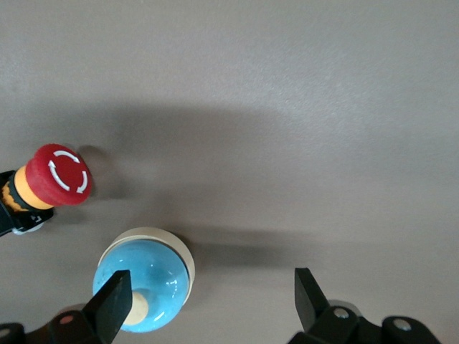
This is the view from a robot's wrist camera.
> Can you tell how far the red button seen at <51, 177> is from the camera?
5.9 in.
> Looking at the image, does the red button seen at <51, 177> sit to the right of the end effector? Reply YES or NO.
NO.
